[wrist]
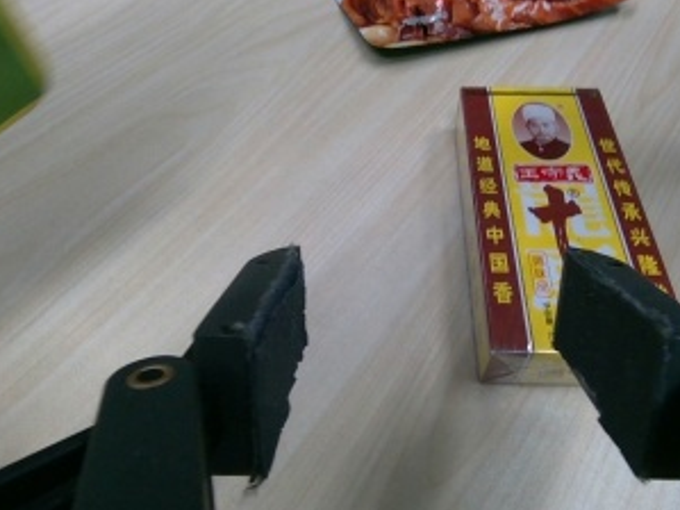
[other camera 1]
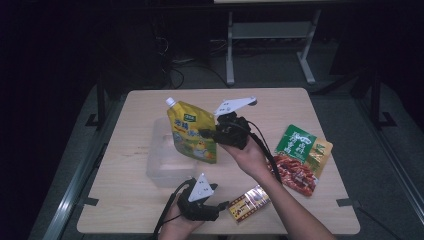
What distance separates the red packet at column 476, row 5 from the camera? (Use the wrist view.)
Roughly 26.0 centimetres
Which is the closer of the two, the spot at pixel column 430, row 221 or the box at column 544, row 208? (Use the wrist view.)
The box at column 544, row 208
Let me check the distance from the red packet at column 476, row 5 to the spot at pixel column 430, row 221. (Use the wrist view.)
Roughly 14.6 centimetres
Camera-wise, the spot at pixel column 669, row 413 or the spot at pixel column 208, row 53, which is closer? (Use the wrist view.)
The spot at pixel column 669, row 413
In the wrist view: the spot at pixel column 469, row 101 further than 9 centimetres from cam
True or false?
True
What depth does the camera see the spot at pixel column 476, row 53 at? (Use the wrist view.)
Roughly 25.1 centimetres
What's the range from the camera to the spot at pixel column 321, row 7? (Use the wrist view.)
Roughly 28.2 centimetres
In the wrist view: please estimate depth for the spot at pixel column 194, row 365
Roughly 7.1 centimetres
